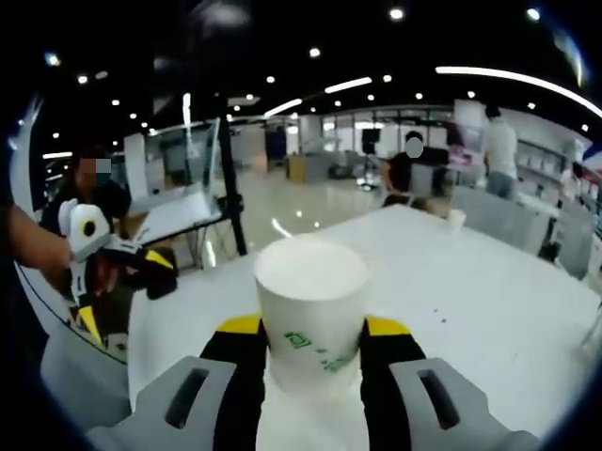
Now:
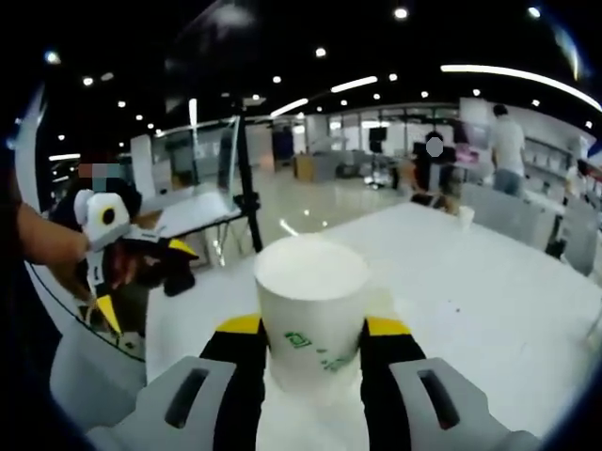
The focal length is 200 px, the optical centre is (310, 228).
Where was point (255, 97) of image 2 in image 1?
[249, 96]
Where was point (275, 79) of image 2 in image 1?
[268, 79]
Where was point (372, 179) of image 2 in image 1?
[364, 181]
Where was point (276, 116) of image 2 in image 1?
[269, 116]
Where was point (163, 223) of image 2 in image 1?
[147, 226]
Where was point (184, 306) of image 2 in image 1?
[168, 310]
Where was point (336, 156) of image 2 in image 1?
[328, 157]
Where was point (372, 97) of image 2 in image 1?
[366, 98]
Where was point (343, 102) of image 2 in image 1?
[337, 103]
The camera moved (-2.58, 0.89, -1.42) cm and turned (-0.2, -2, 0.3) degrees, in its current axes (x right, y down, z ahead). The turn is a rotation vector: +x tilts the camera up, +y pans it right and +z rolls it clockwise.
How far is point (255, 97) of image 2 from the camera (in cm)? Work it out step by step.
Same point in image 1: (249, 96)
Lens distortion: too large to triangulate
Depth ≈ 440.1 cm
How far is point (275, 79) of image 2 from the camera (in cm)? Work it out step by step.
Same point in image 1: (268, 79)
Lens distortion: too large to triangulate
Depth ≈ 326.3 cm
